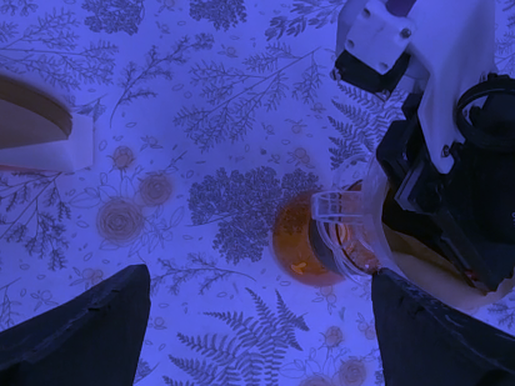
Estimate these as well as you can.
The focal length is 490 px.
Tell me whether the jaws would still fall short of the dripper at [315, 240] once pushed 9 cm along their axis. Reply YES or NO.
YES
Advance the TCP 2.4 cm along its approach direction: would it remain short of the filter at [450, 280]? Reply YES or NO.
YES
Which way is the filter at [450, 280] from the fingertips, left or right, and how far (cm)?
right 10.0
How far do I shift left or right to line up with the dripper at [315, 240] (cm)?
right 4.0
